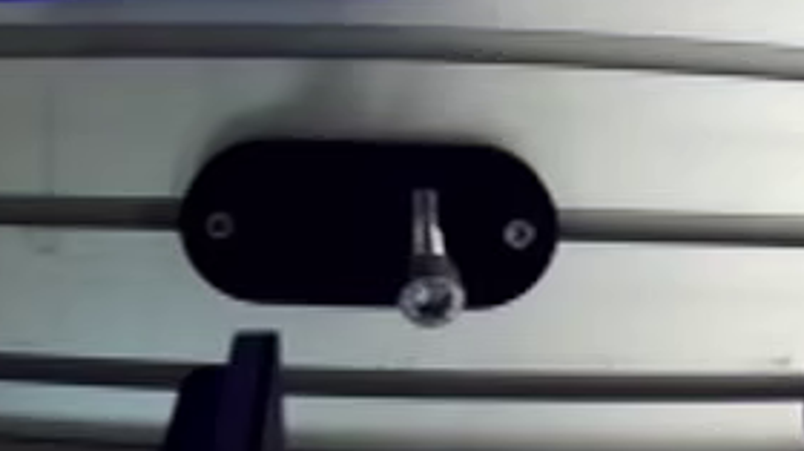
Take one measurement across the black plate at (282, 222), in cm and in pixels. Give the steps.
Physical span: about 10.4 cm
Edge pixels: (179, 224), (555, 224)
Apparent span = 555 - 179 = 376 px
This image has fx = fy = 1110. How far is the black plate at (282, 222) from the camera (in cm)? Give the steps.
Depth = focal length * physical span / apparent span = 1110 * 10.4 / 376 = 30.7 cm
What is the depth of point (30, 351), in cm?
32.5
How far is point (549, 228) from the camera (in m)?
0.303
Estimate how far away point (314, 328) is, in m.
0.320
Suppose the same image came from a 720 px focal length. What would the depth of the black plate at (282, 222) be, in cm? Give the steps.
Depth = focal length * physical span / apparent span = 720 * 10.4 / 376 = 19.9 cm
